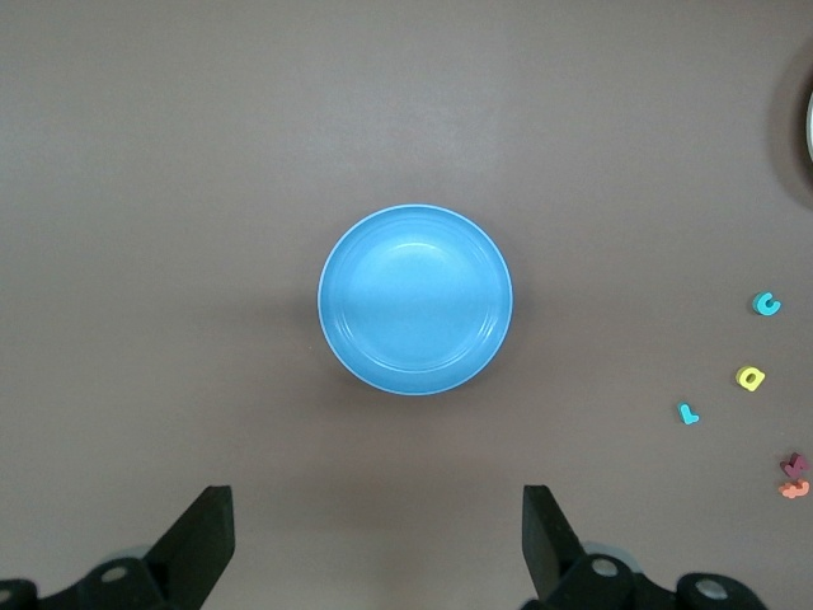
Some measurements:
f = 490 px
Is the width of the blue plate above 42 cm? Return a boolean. False
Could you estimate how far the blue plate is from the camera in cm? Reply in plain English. Roughly 52.0 cm.
